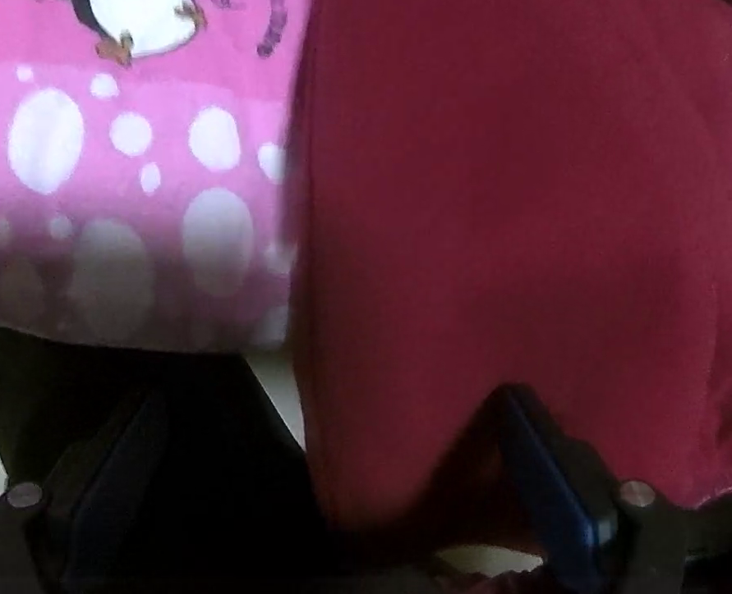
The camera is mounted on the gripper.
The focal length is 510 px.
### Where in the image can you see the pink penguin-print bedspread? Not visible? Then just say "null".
(27, 15)

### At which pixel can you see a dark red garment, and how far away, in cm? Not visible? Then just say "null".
(545, 98), 12 centimetres

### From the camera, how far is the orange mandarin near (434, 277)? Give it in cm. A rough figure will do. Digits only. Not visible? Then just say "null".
null

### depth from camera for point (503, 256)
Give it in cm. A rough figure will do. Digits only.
11

